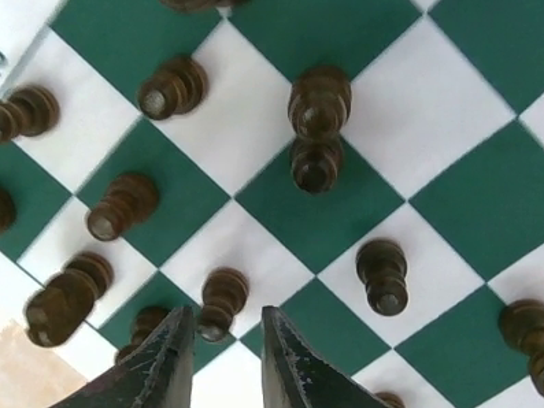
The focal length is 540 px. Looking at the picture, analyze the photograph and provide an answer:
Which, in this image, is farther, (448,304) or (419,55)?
(448,304)

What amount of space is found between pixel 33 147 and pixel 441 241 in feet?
0.430

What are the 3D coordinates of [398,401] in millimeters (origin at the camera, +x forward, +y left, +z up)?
(186, -44, -69)

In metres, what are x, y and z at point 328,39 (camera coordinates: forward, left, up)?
(0.149, -0.015, 0.044)

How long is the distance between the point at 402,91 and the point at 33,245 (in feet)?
0.426

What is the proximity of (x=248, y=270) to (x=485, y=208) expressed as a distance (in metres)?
0.074

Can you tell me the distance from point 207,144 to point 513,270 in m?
0.100

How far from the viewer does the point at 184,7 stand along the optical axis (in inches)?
4.13

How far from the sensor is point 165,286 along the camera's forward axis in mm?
181

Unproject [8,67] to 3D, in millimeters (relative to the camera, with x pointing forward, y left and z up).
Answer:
(161, 80, 41)

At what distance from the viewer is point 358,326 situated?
179 mm

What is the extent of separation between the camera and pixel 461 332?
0.175m

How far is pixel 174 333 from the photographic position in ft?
0.378

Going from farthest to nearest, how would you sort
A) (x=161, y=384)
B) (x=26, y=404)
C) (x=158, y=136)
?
(x=26, y=404) > (x=158, y=136) > (x=161, y=384)

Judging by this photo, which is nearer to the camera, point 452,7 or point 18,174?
point 452,7

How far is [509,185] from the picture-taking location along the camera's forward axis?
0.157 metres

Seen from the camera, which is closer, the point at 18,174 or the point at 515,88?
the point at 515,88

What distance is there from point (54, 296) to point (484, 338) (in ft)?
0.446

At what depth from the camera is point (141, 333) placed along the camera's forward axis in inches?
6.82

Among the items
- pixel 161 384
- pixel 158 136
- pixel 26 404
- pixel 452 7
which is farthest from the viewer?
pixel 26 404

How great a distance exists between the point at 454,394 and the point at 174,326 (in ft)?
0.370

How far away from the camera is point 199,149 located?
0.164m

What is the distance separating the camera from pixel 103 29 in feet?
0.508
